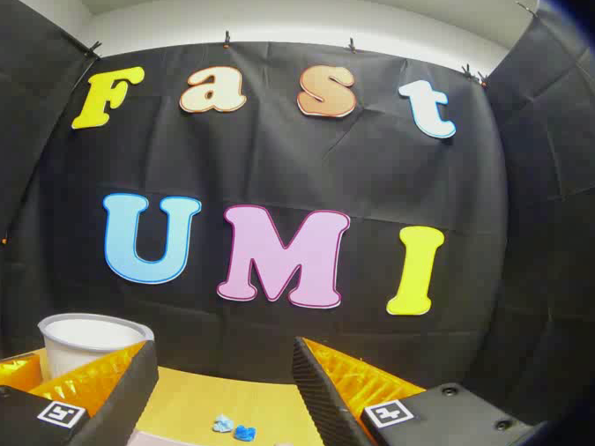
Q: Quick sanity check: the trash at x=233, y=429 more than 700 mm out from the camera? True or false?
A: false
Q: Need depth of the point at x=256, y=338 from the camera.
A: The camera is 766 mm from the point at x=256, y=338.
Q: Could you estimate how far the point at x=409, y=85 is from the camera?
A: It's roughly 969 mm from the lens.
